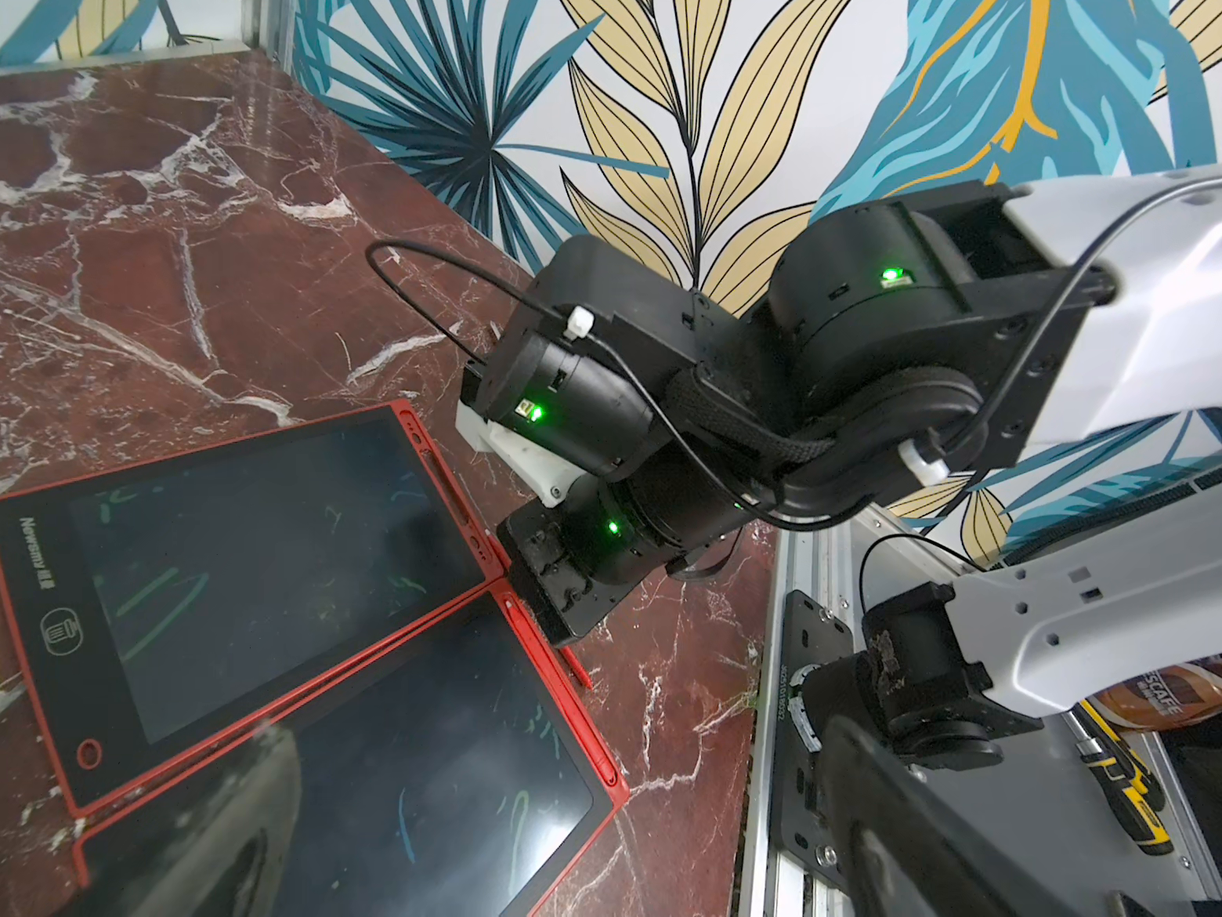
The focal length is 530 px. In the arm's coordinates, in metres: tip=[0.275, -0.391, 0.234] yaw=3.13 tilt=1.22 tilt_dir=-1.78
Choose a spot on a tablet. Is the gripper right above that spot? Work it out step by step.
Tablet: pixel (207, 578)
Where the gripper would land: (339, 851)
Gap right in the picture ~ -0.093 m
Gap up in the picture ~ 0.104 m
Picture right, in the arm's axes = (cos(yaw), sin(yaw)) = (cos(3.13), sin(3.13)) = (-1.000, 0.012)
Picture up, in the arm's axes = (-sin(yaw), cos(yaw)) = (-0.012, -1.000)
Move = gap right * picture right + gap up * picture up = -0.093 * (-1.000, 0.012) + 0.104 * (-0.012, -1.000) = (0.092, -0.105) m
New position = tip + move = (0.275, -0.391) + (0.092, -0.105) = (0.367, -0.496) m
Length of the move = sqrt(0.092**2 + (-0.105)**2) = 0.140 m
Lined up (within 0.02 m)? 0.140 >= 0.02, so no
